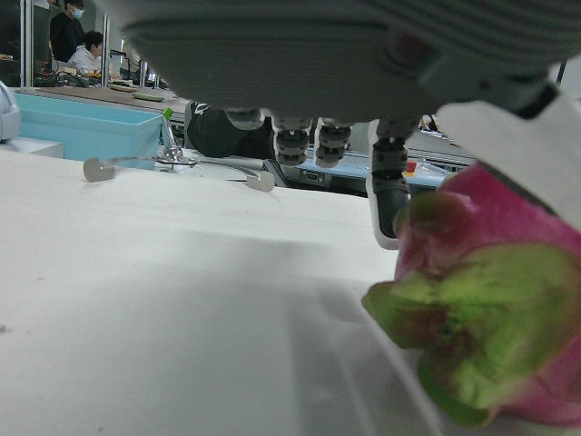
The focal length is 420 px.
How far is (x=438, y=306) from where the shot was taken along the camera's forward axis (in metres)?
0.116

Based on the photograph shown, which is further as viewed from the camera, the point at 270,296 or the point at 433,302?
the point at 270,296

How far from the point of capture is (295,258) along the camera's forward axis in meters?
0.239

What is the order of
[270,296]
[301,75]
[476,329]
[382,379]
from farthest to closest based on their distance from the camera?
1. [270,296]
2. [382,379]
3. [476,329]
4. [301,75]

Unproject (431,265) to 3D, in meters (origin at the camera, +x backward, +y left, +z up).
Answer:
(-0.117, -0.039, -0.013)

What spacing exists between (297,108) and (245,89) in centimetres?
1.2

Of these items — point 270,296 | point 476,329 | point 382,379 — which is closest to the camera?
point 476,329

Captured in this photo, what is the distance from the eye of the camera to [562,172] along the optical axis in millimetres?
72

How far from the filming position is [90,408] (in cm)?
11.0

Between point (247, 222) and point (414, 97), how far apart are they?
0.220 meters

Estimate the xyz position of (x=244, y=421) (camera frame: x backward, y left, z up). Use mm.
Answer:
(-112, 13, -55)

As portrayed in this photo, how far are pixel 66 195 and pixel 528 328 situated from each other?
293 mm

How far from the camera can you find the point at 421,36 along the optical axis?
6.2cm

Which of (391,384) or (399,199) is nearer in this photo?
(391,384)

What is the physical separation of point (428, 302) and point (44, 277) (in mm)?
152

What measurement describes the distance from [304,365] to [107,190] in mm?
243

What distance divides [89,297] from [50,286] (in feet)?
0.062

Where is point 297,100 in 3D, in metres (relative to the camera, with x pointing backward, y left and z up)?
(-0.087, -0.001, 0.024)

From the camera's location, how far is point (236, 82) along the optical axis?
8.3cm

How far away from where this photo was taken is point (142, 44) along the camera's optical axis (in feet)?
0.247

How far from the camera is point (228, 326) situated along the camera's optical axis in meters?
0.157

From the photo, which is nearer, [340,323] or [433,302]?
[433,302]

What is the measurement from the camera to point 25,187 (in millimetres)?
299
